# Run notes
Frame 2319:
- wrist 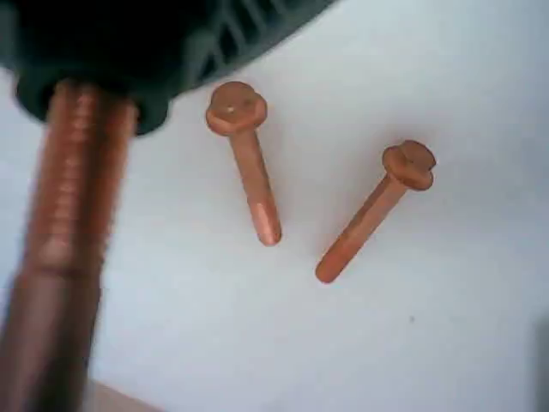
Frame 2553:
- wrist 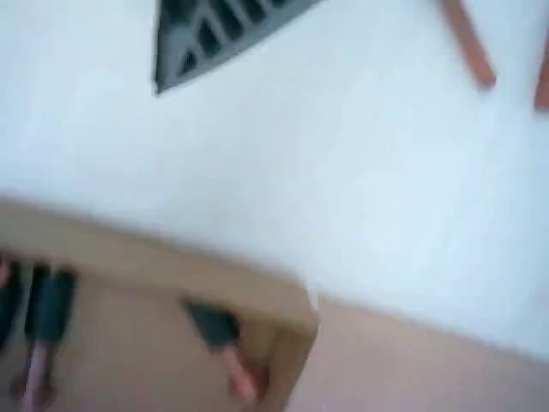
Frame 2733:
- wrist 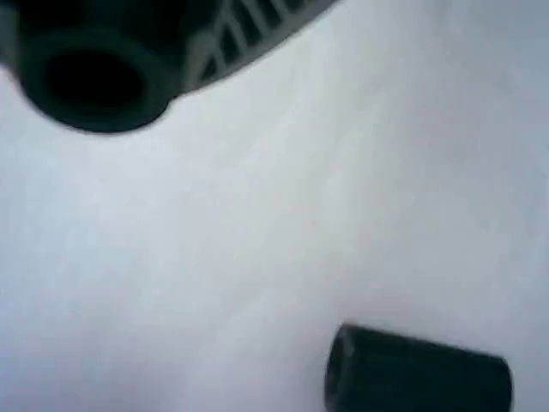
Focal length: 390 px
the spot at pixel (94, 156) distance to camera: 204 mm
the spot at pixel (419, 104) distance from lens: 196 mm
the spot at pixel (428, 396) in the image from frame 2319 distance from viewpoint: 213 mm
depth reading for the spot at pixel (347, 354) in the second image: 311 mm
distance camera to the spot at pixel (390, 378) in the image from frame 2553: 307 mm
